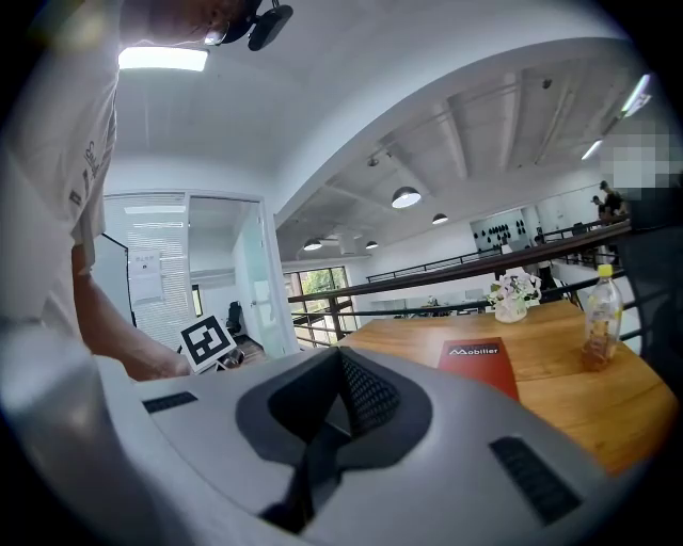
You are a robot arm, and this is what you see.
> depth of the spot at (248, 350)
About 120.5 in.
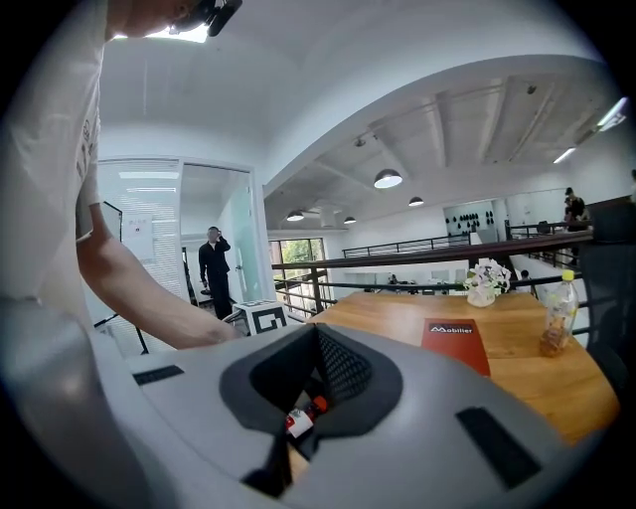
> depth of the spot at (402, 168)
About 170.1 in.
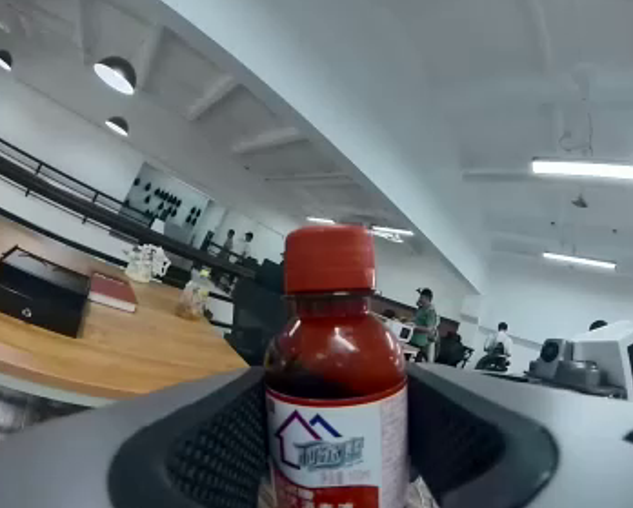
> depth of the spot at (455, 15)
About 70.7 in.
